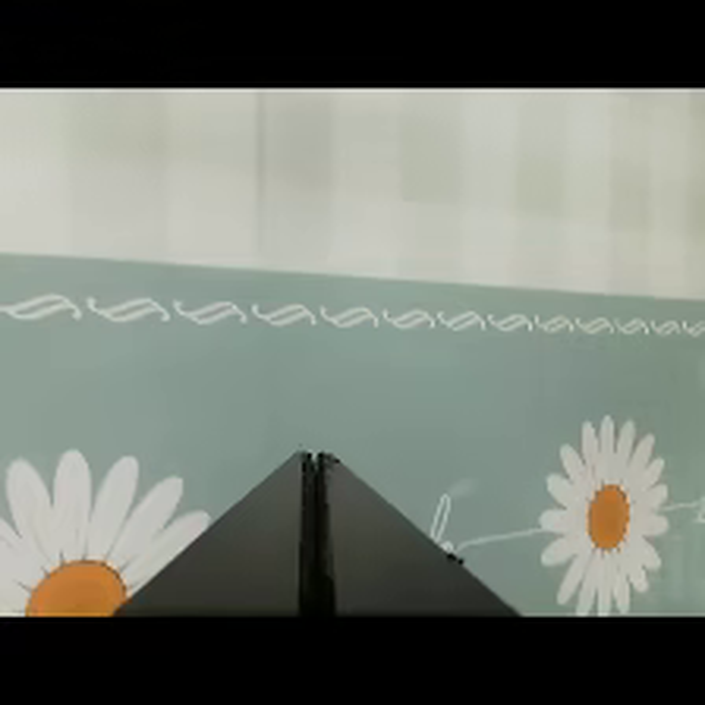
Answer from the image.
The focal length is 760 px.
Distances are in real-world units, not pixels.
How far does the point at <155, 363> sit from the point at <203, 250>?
about 5.1 centimetres
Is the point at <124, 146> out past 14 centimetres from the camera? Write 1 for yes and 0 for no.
1
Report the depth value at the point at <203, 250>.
about 31.3 centimetres
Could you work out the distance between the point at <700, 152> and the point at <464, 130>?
about 20.7 centimetres
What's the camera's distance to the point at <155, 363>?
about 30.3 centimetres
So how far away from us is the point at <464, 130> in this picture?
about 38.7 centimetres
